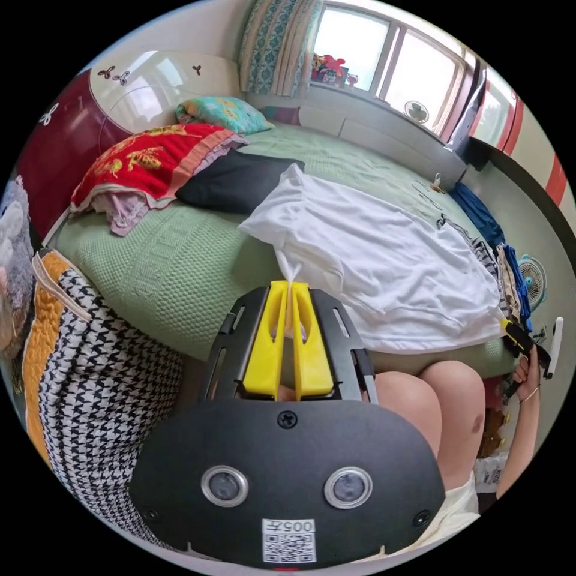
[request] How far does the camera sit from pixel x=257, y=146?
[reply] roughly 54.4 centimeters
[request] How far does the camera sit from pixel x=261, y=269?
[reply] roughly 24.5 centimeters
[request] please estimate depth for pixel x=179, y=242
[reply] roughly 23.8 centimeters
